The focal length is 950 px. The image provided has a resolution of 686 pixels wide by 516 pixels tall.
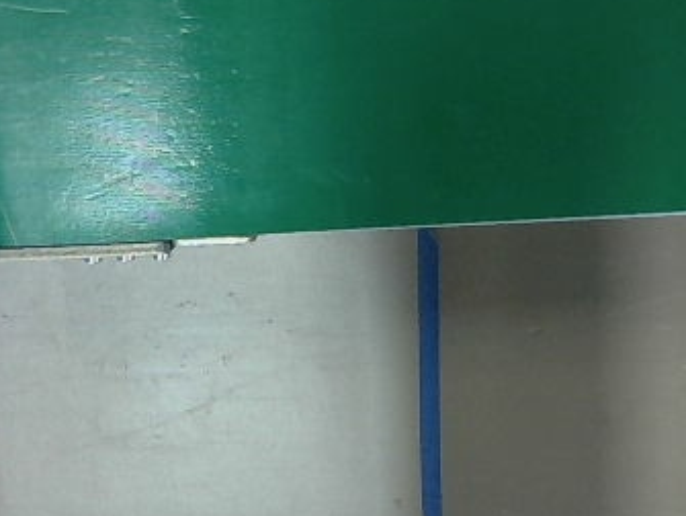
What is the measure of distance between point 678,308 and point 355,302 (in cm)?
15.7

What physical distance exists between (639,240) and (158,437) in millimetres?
256

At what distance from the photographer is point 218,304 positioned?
0.47 meters

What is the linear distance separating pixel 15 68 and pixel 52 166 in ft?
0.13

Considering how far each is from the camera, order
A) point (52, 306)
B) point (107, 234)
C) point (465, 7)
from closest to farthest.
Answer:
point (465, 7) < point (107, 234) < point (52, 306)

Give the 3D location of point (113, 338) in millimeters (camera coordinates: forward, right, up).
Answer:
(470, -113, -40)

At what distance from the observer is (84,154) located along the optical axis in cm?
37.9

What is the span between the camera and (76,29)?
1.207ft

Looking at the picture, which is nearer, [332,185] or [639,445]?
[332,185]

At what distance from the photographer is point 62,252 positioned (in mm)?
388

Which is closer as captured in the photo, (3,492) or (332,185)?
(332,185)

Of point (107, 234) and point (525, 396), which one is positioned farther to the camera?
point (525, 396)

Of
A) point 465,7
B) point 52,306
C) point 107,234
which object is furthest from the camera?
point 52,306

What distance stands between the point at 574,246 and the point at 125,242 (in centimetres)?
21.0

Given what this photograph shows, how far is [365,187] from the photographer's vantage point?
37.9cm

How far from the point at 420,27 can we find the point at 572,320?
6.87 inches

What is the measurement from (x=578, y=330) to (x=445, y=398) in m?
0.07

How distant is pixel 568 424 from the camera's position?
1.559 feet

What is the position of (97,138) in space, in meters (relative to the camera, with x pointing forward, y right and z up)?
(0.378, -0.098, 0.048)

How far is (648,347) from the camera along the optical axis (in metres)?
0.47

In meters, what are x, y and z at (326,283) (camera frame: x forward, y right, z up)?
(0.461, -0.008, -0.012)

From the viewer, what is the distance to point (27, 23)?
0.37 meters

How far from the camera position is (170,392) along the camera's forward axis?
47.6 centimetres
